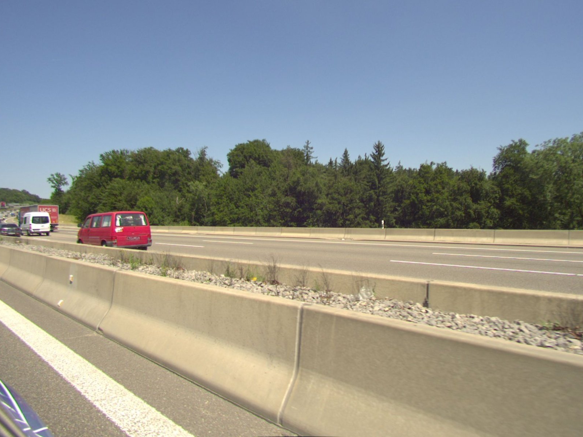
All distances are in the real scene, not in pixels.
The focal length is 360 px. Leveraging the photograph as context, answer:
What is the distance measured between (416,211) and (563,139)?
28.3m

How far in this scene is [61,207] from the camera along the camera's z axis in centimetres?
5315

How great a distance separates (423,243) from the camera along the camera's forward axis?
22.6 meters

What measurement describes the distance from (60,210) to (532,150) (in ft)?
275

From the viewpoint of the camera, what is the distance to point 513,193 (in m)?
71.1

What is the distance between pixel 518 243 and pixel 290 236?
17.4 metres

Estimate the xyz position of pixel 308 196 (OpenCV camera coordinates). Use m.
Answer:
(3.67, -4.66, 78.82)

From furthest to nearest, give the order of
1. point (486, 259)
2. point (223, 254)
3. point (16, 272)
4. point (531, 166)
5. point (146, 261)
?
point (531, 166) > point (223, 254) > point (486, 259) > point (16, 272) > point (146, 261)

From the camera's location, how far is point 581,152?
203 ft

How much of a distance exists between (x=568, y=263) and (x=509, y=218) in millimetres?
67523

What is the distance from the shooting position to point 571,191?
215 feet

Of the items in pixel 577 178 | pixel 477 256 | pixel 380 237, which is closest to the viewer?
pixel 477 256

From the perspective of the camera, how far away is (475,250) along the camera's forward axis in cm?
1708

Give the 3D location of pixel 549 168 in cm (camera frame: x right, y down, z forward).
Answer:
(4560, -857, 6321)

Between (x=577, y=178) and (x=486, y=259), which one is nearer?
(x=486, y=259)

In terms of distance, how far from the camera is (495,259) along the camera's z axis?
12.9 metres

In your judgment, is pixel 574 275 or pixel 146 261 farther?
pixel 574 275

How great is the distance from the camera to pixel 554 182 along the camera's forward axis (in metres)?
68.2

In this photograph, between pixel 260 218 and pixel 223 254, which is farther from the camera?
pixel 260 218

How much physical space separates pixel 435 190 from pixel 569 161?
22.9 m

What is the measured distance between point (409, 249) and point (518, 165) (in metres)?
65.2

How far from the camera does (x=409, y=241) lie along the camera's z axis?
23.5 metres

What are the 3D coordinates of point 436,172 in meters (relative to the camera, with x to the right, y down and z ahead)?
(30.90, -9.50, 76.84)
